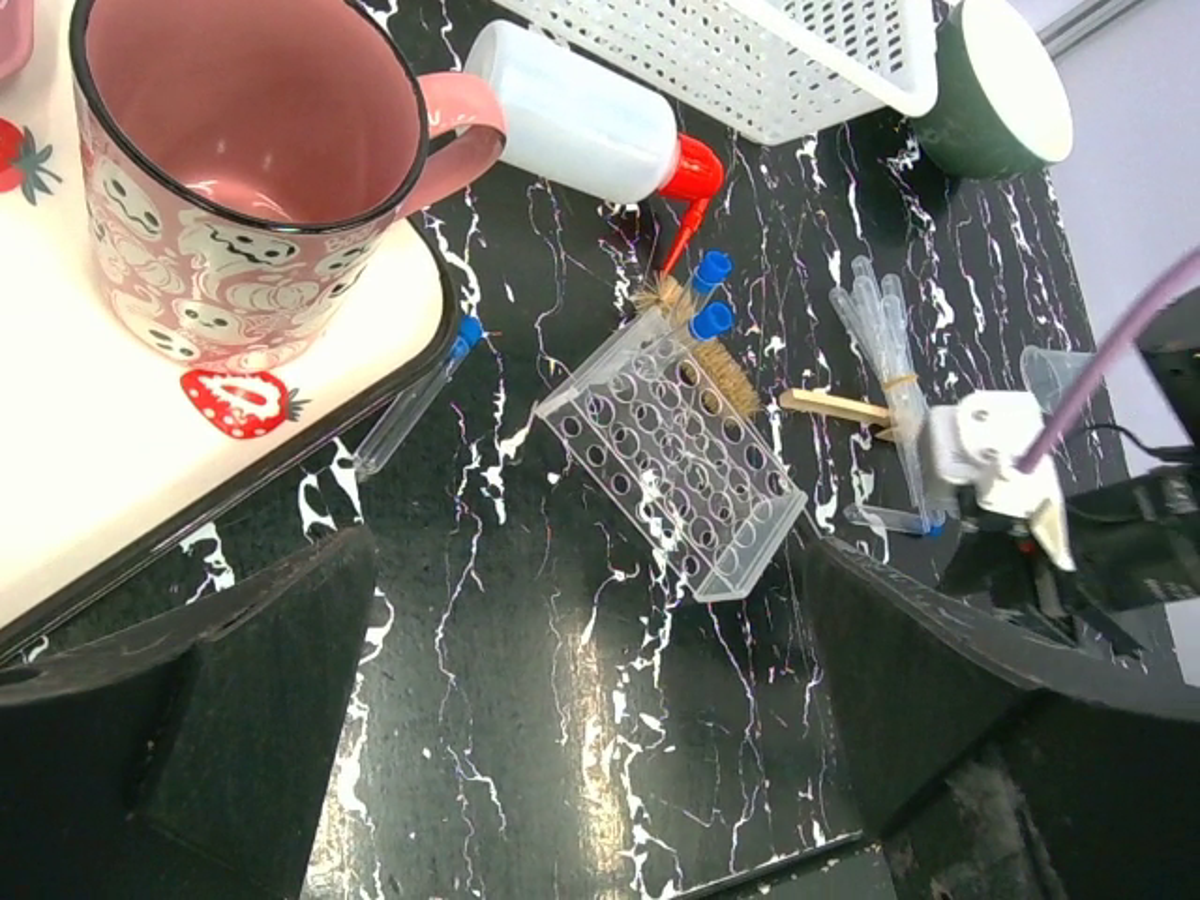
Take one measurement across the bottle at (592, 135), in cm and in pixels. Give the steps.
Actual size ≈ 15.0 cm
Endpoints: (471, 53), (704, 211)
Size in pixels = √((704 − 471)² + (211 − 53)²) = 282 px
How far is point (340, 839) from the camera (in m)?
0.27
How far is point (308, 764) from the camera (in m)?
0.11
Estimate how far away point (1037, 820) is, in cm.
7.2
